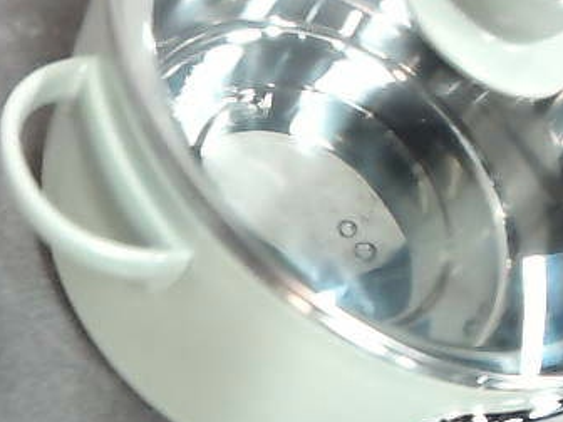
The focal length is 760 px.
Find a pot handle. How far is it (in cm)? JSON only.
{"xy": [71, 81], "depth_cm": 23.6}
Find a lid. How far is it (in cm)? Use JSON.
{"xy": [433, 126], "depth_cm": 38.6}
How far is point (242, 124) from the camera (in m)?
0.38
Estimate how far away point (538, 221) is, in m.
0.35
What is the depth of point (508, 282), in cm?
34.8
